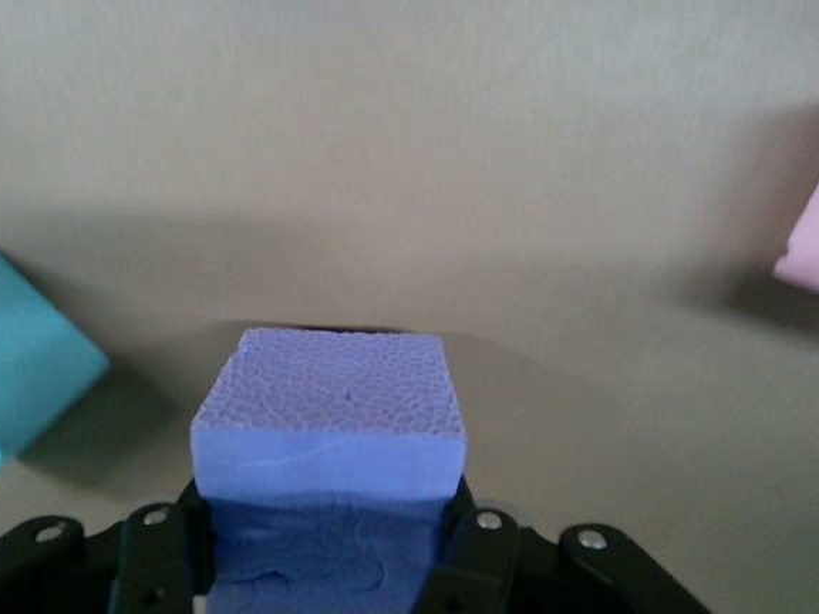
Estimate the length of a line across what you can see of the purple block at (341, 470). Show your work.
Actual span ~ 5.8 cm
Opposite edges: (195, 470), (462, 470)
Span in the image = 462 - 195 = 267 px
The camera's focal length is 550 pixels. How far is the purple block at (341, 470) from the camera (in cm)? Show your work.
Depth = focal length * actual span / span in the image = 550 * 5.8 / 267 = 11.9 cm
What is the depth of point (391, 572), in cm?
12.6
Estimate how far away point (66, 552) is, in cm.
10.5
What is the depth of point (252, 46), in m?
0.17
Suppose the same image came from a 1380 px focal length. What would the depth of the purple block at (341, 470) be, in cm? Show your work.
Depth = focal length * actual span / span in the image = 1380 * 5.8 / 267 = 30.0 cm
